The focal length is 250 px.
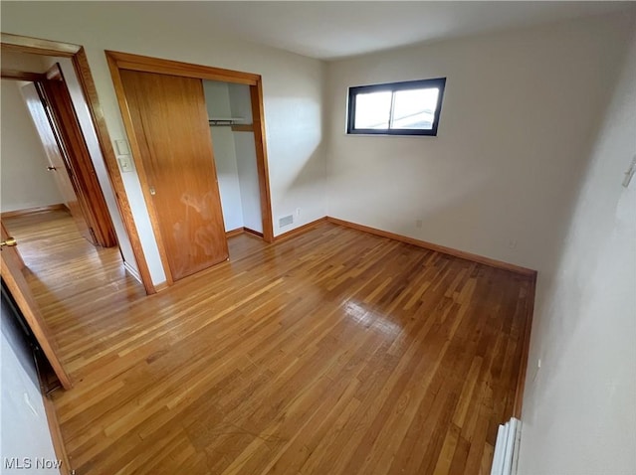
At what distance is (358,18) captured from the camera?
2.04 m

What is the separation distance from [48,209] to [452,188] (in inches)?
284

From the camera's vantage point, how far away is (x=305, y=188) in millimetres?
3873

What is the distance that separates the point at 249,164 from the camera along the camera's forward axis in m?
3.52

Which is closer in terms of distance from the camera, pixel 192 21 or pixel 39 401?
pixel 39 401

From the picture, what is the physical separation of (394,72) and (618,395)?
3.36m

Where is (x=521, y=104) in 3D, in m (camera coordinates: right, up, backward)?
(1.88, 1.23, -2.37)

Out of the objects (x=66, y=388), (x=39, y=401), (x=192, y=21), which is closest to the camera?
(x=39, y=401)

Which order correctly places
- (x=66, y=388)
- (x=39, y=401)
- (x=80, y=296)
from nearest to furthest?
(x=39, y=401)
(x=66, y=388)
(x=80, y=296)

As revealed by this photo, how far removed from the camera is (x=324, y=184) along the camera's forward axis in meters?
4.17

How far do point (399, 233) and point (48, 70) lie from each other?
14.0 feet

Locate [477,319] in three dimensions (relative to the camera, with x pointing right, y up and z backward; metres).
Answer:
(1.34, -0.69, -2.14)

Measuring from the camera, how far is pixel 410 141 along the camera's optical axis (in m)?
3.12

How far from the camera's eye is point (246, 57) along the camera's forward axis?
8.77ft

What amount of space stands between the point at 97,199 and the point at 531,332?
4.75m

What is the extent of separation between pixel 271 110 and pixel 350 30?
4.01ft

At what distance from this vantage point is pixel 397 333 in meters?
2.02

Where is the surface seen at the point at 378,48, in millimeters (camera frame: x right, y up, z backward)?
(674, 2107, -2837)

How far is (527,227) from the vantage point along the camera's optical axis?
103 inches

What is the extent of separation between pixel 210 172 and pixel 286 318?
1.77m

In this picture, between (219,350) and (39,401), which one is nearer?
(39,401)

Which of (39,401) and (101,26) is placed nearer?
(39,401)

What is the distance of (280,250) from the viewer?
3.40 metres
